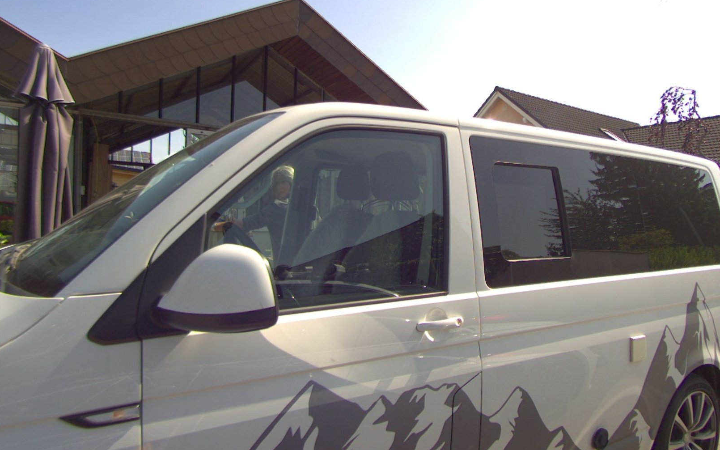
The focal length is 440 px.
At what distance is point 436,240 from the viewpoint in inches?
59.7

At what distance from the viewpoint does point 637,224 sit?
2.17m

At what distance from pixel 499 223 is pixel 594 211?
33.7 inches

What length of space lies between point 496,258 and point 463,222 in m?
0.31

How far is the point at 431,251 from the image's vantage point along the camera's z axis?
1.52 m

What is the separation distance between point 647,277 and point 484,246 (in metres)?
1.12

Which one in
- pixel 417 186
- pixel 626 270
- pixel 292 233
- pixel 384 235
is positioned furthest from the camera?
pixel 292 233

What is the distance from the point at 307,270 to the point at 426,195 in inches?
50.8

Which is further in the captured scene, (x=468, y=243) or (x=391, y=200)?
(x=391, y=200)

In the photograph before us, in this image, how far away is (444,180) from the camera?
1.70 m

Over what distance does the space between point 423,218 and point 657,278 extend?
4.85 feet

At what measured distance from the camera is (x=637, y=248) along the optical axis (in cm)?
233

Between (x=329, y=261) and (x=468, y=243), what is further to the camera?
(x=329, y=261)

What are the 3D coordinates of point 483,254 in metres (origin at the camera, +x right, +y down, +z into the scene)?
(0.44, 0.10, 1.58)

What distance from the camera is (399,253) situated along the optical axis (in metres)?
1.70

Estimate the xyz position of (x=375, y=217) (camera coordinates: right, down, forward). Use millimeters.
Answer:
(73, -34, 2015)

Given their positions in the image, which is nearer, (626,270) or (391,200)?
(391,200)

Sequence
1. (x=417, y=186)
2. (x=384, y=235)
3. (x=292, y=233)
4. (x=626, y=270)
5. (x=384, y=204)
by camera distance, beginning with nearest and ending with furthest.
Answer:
(x=417, y=186) → (x=384, y=204) → (x=384, y=235) → (x=626, y=270) → (x=292, y=233)

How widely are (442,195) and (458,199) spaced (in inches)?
2.9

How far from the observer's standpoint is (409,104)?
168cm

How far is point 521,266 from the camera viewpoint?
1.78 meters

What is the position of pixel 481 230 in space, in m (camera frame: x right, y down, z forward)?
(0.46, 0.02, 1.67)

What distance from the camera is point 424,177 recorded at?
1662 mm
